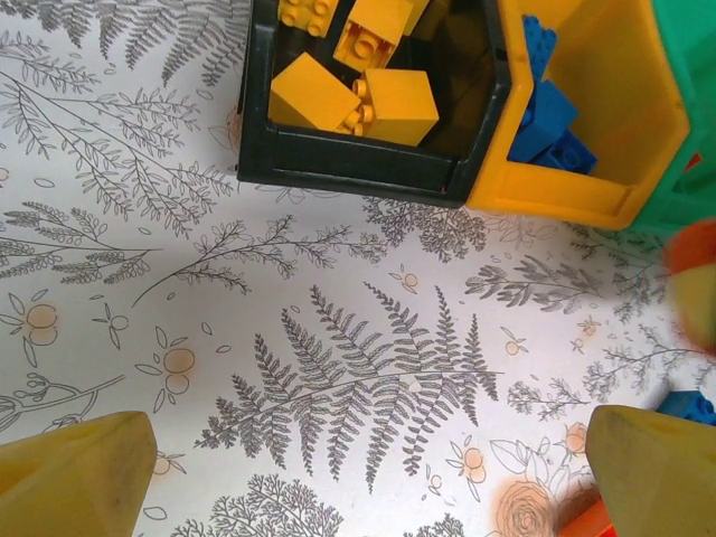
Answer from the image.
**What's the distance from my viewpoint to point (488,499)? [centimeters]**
about 22.4 cm

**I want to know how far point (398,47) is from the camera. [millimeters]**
about 289 mm

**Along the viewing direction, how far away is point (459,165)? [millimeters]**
about 221 mm

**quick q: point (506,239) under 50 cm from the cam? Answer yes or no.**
yes

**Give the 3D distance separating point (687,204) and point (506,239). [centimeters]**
about 12.0 cm

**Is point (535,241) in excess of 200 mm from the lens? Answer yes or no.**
yes

